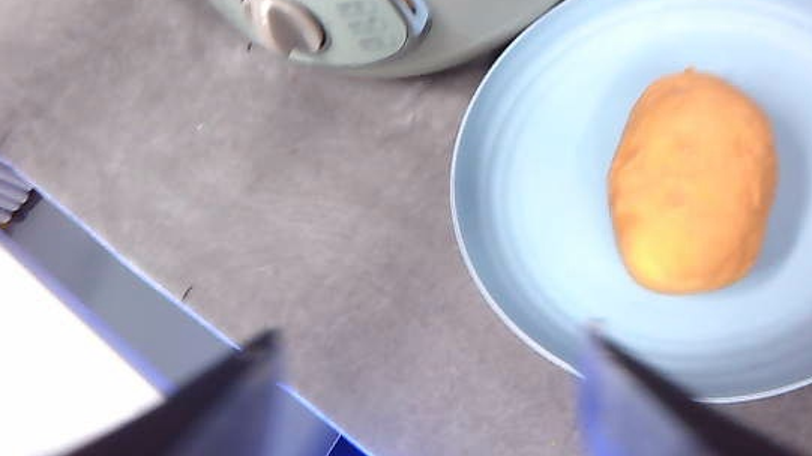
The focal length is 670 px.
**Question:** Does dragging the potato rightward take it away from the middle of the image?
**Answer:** yes

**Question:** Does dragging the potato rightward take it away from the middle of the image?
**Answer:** yes

